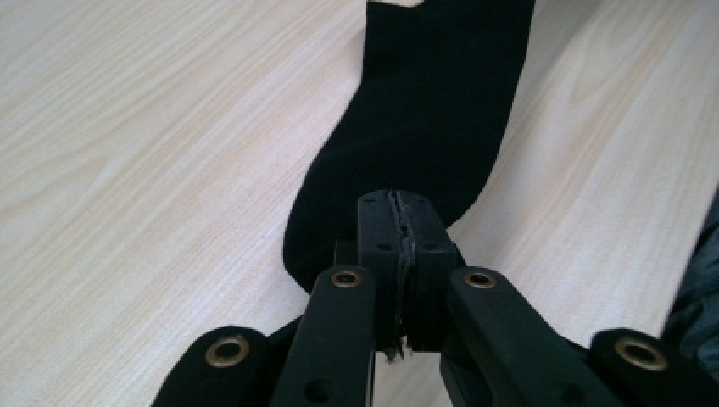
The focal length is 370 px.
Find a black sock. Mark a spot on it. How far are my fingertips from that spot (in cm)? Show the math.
Where the fingertips would meet: at (390, 228), depth ≈ 11.4 cm
Black sock: at (416, 139), depth ≈ 17.0 cm
Ahead = object depth − fingertip depth = 17.0 − 11.4 = 5.6 cm
Right of the fingertips ≈ 1.6 cm
Down from the fingertips ≈ -3.7 cm
Distance = √(ahead² + right² + down²) = √(5.6² + 1.6² + (-3.7)²) = 6.9 cm
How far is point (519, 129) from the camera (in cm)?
17.5
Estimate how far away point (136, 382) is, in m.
0.134
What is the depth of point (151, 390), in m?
0.132
